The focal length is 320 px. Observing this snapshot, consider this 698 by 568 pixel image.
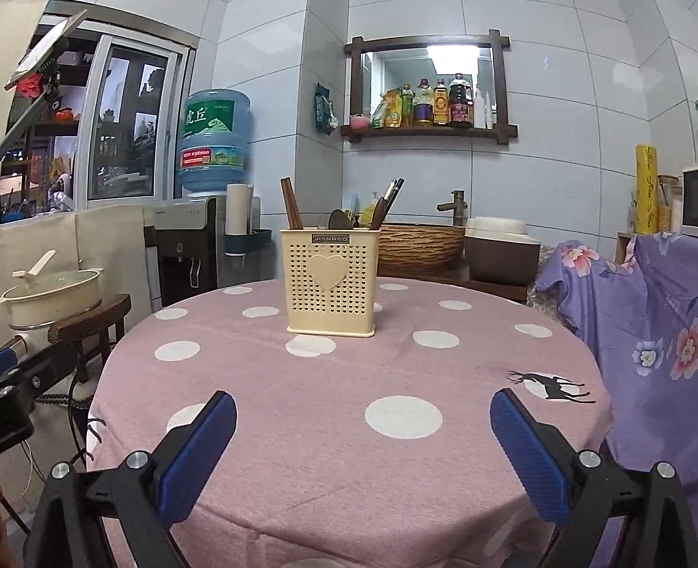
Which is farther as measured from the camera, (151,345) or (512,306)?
(512,306)

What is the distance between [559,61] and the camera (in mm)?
918

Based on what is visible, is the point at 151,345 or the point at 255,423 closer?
the point at 255,423

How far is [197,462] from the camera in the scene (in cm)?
7.3

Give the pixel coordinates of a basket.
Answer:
(419, 244)

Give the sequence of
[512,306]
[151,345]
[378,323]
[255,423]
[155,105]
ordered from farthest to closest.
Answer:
[155,105]
[512,306]
[378,323]
[151,345]
[255,423]

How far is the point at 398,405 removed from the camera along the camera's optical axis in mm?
287

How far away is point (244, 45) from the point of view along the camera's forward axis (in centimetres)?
107.0

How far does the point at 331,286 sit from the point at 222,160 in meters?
0.810

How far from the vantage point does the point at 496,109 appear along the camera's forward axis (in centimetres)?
107.6

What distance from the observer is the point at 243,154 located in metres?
1.089

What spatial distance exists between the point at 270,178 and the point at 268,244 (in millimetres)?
256

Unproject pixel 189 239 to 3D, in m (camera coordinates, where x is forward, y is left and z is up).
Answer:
(0.976, 0.540, 0.154)

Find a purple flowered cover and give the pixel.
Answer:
(682, 340)

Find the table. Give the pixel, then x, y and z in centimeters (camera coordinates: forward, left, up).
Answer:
[352,408], at (28.4, -0.3, -11.7)

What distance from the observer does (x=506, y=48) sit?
3.292ft

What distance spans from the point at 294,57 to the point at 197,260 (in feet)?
2.797

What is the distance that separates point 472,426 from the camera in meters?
0.247

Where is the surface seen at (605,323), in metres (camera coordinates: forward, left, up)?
(0.643, -0.684, -0.096)

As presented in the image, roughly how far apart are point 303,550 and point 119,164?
1.335 metres
